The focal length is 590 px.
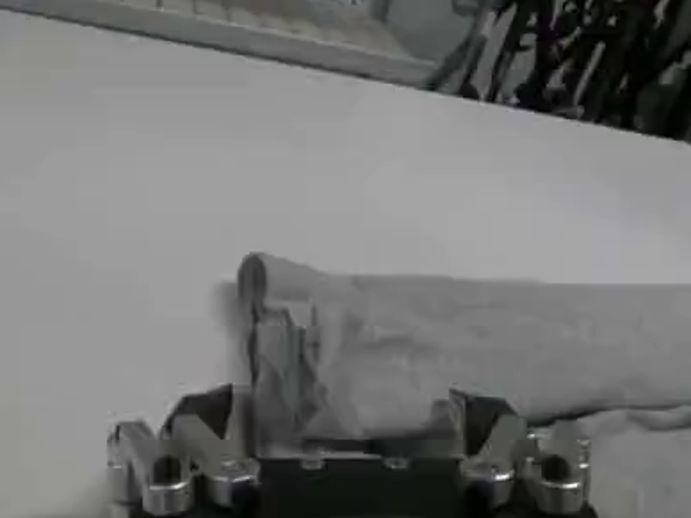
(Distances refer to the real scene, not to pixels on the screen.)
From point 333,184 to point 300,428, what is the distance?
0.763 feet

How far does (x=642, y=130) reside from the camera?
1.601 metres

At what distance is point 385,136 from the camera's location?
20.82 inches

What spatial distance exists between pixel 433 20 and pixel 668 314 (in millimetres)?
1206

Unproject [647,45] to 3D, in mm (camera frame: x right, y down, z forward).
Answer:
(706, -502, 1422)

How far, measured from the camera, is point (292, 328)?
0.800ft

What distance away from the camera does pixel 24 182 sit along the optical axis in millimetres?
312

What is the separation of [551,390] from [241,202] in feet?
0.671

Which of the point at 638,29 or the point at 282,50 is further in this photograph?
the point at 638,29

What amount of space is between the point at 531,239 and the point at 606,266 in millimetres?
54

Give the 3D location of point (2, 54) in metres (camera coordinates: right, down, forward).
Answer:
(-0.274, -0.164, 0.450)

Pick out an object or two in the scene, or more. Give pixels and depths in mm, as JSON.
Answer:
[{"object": "T-shirt", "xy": [574, 346], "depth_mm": 309}]

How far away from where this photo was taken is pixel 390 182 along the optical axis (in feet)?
1.467

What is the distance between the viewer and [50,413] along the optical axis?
0.199 metres

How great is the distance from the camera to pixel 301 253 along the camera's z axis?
331 mm

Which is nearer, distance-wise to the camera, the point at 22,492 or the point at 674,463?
the point at 22,492

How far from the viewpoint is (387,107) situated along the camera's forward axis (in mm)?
599

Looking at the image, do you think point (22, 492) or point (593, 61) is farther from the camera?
point (593, 61)
